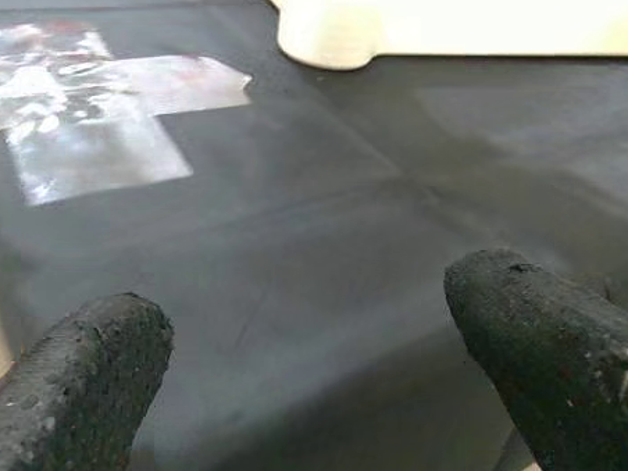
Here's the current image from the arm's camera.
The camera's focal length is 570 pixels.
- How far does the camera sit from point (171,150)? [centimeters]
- 21.3 centimeters
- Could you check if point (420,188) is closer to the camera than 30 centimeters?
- yes
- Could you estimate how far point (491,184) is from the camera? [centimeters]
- 24.1 centimeters
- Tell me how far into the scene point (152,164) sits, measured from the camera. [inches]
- 8.0 inches
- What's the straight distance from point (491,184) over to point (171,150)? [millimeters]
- 133 millimeters
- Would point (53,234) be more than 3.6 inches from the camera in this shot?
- yes
